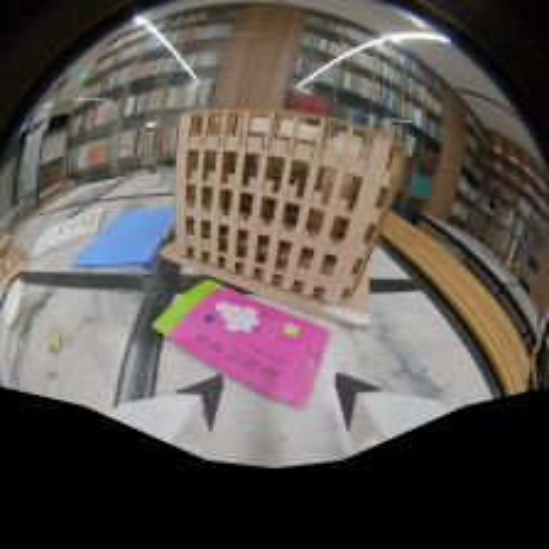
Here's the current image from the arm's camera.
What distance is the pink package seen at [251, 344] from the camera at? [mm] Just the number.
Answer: 245
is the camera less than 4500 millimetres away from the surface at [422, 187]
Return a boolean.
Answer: True
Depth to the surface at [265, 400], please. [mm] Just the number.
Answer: 196
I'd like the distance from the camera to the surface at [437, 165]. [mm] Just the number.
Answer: 2086
